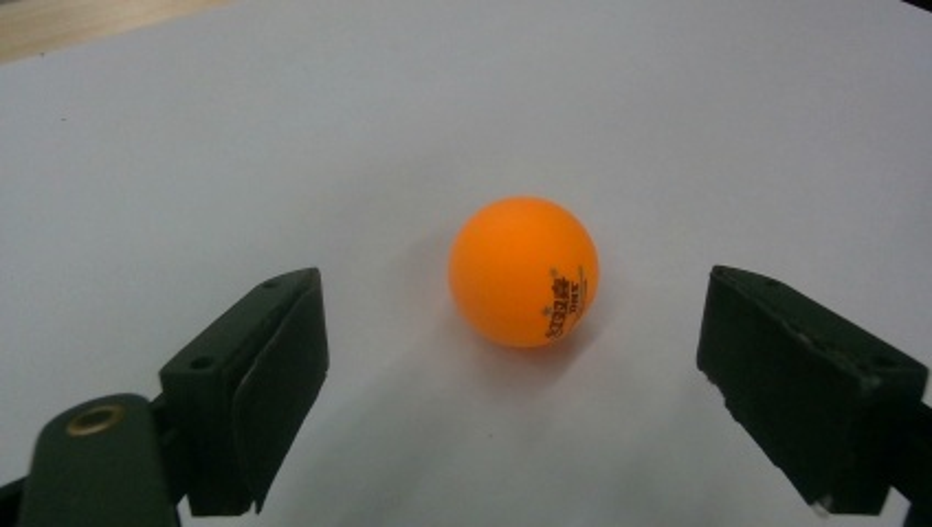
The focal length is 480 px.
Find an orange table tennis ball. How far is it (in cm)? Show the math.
Pixel: (524, 271)
Edges: (462, 226), (580, 315)
Apparent span = sqrt((580 - 462)^2 + (315 - 226)^2) = 148 px
Physical span: about 3.6 cm
Distance = focal length * physical span / apparent span = 480 * 3.6 / 148 = 11.7 cm
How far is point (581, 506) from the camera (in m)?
0.116
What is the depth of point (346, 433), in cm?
12.2
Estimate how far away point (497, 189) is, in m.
0.175
